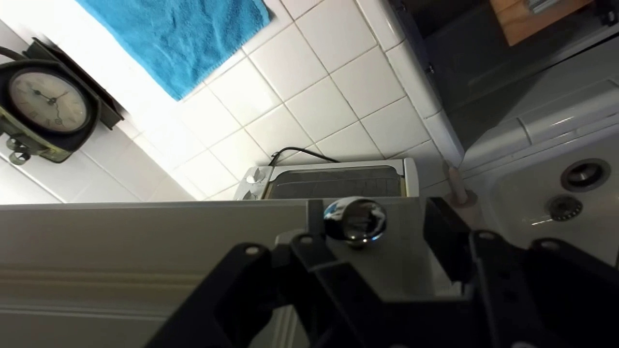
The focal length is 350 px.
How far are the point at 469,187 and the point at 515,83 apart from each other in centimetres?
28.9

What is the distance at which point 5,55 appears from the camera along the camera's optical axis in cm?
65.1

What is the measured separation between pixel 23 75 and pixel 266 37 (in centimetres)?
45.1

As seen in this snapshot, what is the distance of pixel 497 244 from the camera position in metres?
0.120

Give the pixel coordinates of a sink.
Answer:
[556,193]

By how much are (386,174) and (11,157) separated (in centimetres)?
67.1

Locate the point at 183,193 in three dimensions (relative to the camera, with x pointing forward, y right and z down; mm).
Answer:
(920, -334, 43)

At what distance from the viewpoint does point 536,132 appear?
67.7cm

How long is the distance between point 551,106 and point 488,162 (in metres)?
0.155

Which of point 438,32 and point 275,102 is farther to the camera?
point 438,32

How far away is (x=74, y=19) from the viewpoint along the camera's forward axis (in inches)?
26.54

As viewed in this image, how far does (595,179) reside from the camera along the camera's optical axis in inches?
36.91

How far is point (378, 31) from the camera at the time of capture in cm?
60.8

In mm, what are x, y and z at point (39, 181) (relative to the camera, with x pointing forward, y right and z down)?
(649, -498, 7)

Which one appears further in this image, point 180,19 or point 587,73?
point 587,73

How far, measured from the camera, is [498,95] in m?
0.832

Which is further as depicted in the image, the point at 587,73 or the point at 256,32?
the point at 587,73

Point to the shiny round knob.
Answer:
(355, 220)

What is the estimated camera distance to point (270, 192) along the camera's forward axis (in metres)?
0.737
